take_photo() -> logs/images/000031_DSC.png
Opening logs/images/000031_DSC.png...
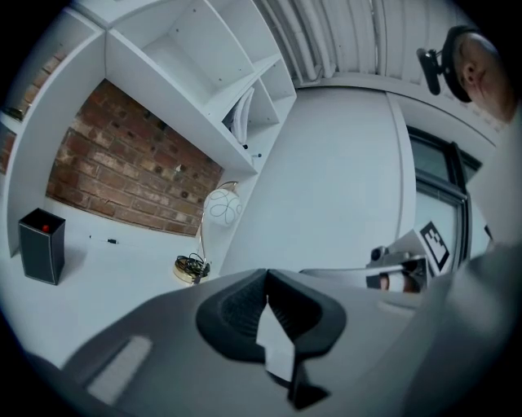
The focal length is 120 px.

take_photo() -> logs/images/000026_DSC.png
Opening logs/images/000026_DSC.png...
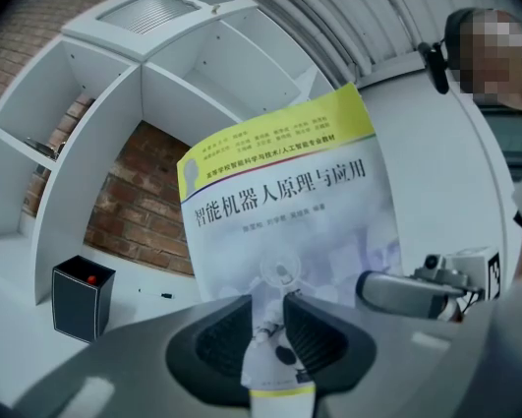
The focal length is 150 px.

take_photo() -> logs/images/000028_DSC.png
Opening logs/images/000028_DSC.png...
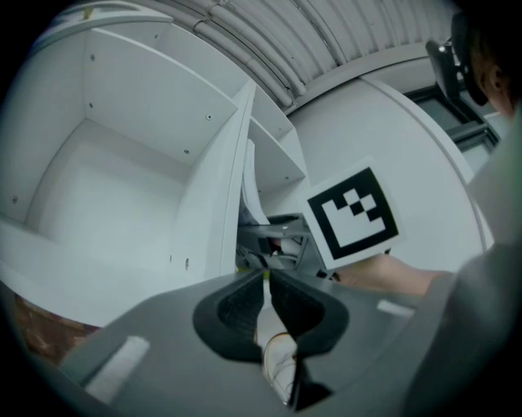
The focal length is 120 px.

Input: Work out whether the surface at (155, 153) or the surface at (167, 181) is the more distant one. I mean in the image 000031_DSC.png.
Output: The surface at (167, 181) is farther.
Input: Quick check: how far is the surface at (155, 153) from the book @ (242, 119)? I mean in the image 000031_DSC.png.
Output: Around 39.8 centimeters.
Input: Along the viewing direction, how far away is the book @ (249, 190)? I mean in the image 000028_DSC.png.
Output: Close to 17.3 centimeters.
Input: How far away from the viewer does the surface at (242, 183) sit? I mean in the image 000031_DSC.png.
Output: Around 57.4 centimeters.
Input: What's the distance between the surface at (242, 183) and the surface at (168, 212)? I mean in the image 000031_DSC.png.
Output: My estimate is 40.0 centimeters.
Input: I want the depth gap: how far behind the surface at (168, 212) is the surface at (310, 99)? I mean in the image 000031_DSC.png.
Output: 50.6 centimeters, approximately.
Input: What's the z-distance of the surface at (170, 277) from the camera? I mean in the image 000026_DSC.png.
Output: Roughly 43.8 centimeters from the viewpoint.
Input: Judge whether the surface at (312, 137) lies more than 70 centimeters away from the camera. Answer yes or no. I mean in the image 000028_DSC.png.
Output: Yes.
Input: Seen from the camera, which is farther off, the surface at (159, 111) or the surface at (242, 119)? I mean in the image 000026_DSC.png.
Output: The surface at (242, 119), it's more distant.
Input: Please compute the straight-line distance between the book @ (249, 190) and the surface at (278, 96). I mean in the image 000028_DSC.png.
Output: Best guess: 112.4 centimeters.
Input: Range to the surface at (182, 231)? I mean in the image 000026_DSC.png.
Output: It's about 51.4 centimeters away.
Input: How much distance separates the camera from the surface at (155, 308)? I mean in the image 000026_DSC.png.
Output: It's about 31.2 centimeters away.
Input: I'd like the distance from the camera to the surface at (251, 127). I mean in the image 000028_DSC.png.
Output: About 23.8 centimeters from the camera.
